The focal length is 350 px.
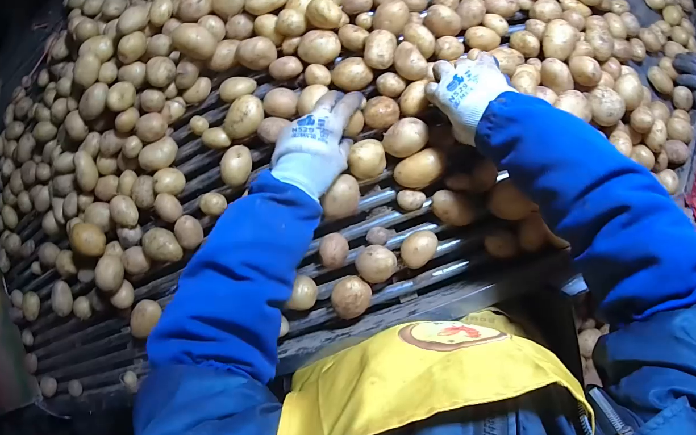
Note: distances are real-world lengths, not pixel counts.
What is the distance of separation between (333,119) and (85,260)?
0.512 m

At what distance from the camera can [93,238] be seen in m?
0.451

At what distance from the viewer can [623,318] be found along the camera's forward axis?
0.195 meters

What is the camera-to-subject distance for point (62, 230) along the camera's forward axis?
52.6 cm

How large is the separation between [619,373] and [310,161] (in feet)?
1.142

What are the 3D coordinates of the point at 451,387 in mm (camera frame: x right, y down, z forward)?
(51, 84, 154)

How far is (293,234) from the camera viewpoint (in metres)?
0.346

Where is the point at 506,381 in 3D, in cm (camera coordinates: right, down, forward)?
(7.6, 7.8, 14.2)

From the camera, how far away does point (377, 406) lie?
0.157 metres

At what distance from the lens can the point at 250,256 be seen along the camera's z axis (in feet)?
1.021

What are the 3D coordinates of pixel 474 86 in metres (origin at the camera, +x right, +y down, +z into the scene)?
(0.134, -0.144, 0.342)

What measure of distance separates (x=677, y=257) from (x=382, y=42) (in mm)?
410

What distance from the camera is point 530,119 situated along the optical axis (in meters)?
0.271

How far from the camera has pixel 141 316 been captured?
0.461m

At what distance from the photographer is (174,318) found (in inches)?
10.82
